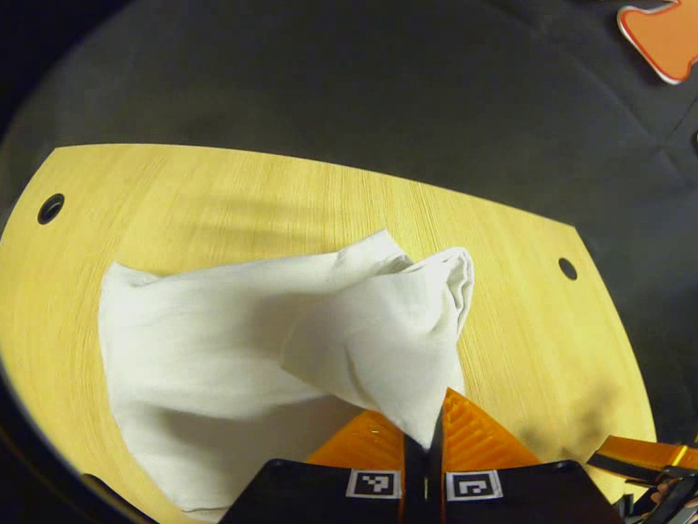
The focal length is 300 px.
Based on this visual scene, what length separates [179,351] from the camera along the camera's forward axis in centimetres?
16.5

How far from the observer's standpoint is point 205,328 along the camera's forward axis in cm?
17.7

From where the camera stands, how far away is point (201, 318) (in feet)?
0.59

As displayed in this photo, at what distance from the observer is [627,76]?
0.469 ft

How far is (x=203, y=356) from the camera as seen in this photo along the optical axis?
0.17 meters

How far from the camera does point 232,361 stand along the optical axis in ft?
0.56
